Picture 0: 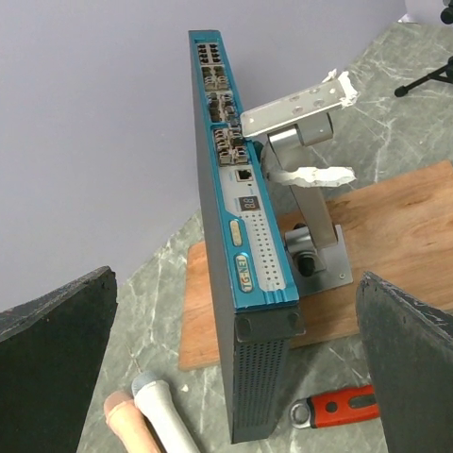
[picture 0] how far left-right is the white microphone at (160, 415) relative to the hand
Something like 11.3 centimeters left.
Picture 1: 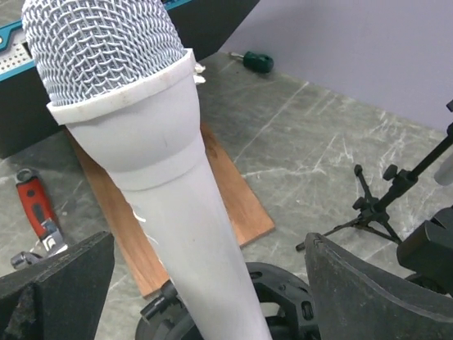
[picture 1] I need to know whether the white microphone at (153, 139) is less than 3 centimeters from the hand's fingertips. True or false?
False.
